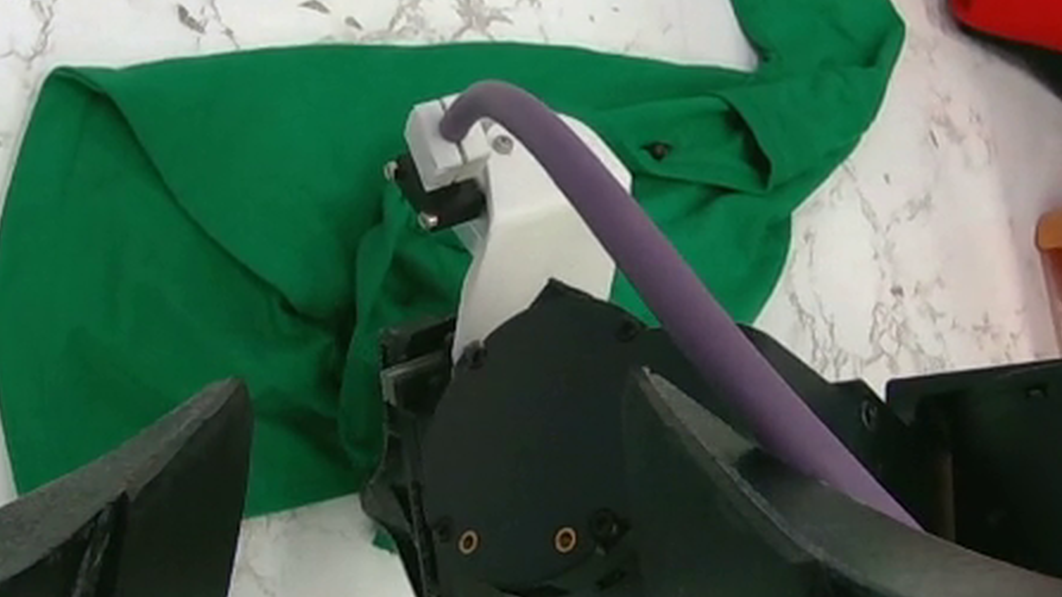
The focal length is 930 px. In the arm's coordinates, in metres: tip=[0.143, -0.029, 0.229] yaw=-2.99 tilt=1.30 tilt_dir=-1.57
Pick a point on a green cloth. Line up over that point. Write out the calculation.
Green cloth: pixel (205, 224)
Where the gripper would land: (139, 546)
Gap right in the image ≈ 0.010 m
Gap up in the image ≈ 0.126 m
Image right, in the arm's axes = (cos(yaw), sin(yaw)) = (cos(-2.99), sin(-2.99)) = (-0.989, -0.151)
Image up, in the arm's axes = (-sin(yaw), cos(yaw)) = (0.151, -0.989)
Move = gap right × image right + gap up × image up = 0.010 × (-0.989, -0.151) + 0.126 × (0.151, -0.989) = (0.009, -0.126) m
Goal = tip + move = (0.143, -0.029) + (0.009, -0.126) = (0.152, -0.155) m
Length of the move = √(0.009² + (-0.126)²) = 0.126 m
Lined up already (within 0.02 m)? 0.126 ≥ 0.02, so no
